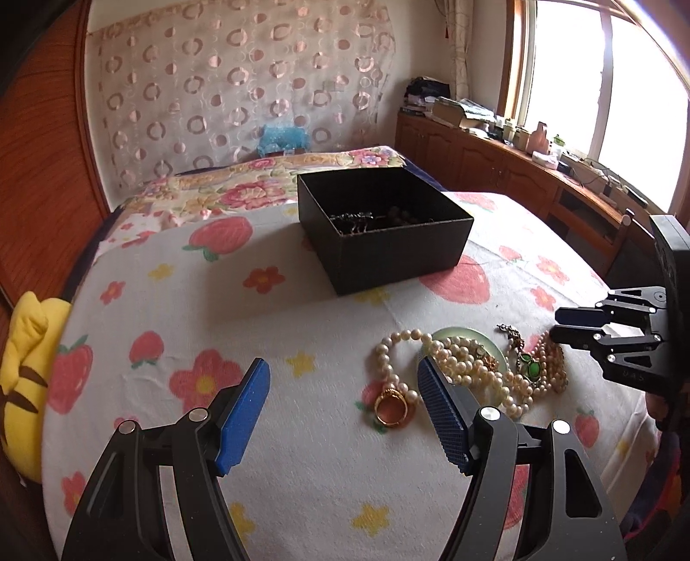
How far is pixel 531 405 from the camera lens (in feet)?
0.470

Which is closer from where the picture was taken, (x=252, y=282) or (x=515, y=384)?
(x=515, y=384)

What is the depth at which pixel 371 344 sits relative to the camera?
18.0cm

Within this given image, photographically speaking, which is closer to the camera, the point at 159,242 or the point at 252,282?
the point at 252,282

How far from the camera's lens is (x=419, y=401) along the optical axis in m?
0.150

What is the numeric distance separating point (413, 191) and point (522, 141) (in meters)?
1.639

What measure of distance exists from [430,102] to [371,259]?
207.6cm

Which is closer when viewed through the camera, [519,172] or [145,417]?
[145,417]

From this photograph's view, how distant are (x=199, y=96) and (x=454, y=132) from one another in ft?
5.746

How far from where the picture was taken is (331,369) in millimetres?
165

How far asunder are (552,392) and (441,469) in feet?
0.367

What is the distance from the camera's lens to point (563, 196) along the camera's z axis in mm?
867

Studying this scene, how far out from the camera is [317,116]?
1680mm

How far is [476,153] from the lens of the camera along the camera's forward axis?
1.302 m

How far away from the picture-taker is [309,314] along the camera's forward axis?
19.6 centimetres

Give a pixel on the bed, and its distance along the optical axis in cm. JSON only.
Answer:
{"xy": [276, 465], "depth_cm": 11.9}

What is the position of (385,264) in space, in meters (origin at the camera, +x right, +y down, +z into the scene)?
(0.032, -0.022, 0.202)

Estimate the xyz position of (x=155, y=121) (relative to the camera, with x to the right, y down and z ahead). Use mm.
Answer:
(-1334, -1206, 1208)
